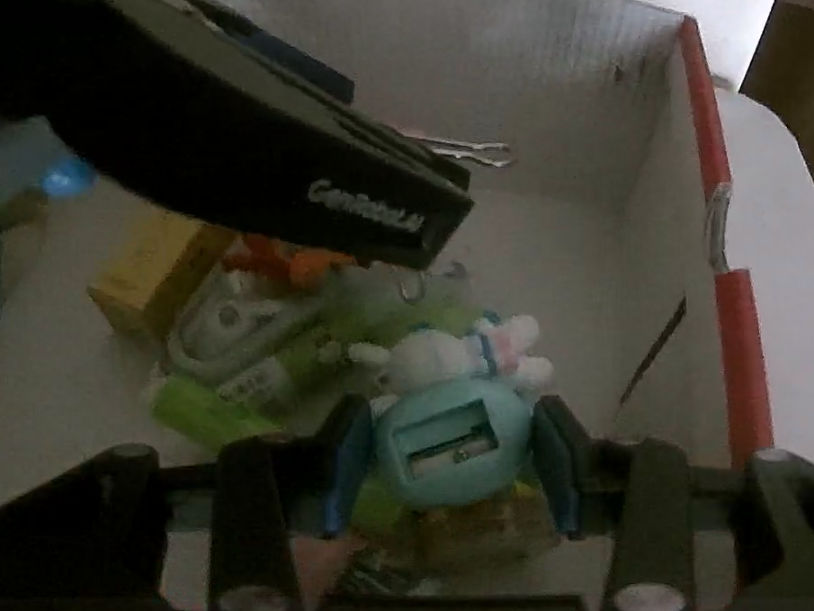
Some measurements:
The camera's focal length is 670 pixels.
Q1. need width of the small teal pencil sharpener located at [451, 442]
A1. 1.2 in

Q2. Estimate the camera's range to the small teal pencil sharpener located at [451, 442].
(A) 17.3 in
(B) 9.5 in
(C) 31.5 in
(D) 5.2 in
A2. D

